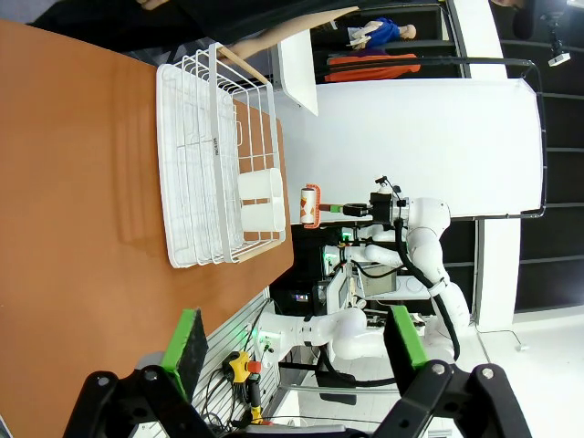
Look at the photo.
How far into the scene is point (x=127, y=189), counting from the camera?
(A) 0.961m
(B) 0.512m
(B) 0.512m
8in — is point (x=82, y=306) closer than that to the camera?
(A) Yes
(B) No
(B) No
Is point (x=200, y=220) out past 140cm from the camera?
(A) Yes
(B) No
(B) No
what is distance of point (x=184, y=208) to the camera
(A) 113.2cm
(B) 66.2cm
(B) 66.2cm
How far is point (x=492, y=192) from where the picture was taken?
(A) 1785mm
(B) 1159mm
(A) 1785mm
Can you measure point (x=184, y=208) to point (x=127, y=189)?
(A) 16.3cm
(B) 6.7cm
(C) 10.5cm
(A) 16.3cm
